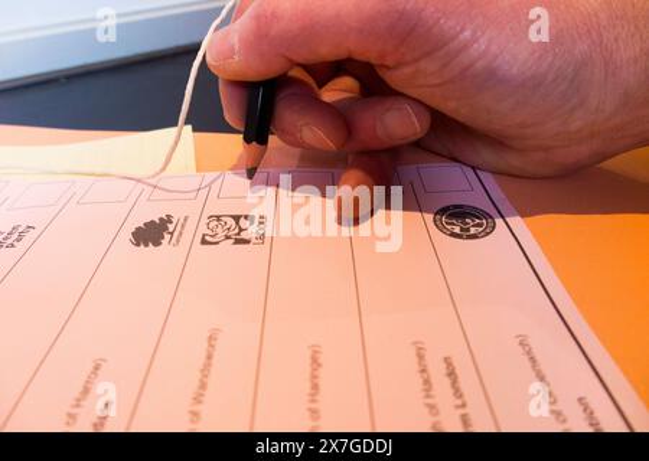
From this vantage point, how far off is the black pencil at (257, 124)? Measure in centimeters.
Maybe 26.5 cm.

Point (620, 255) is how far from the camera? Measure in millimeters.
226 mm.

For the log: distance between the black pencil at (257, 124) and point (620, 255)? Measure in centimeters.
It comes to 11.7 cm.

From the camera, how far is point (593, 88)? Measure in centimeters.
It's roughly 25.6 cm from the lens.

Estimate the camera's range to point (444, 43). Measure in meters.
It's 0.244 m away.

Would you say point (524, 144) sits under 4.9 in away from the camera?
no

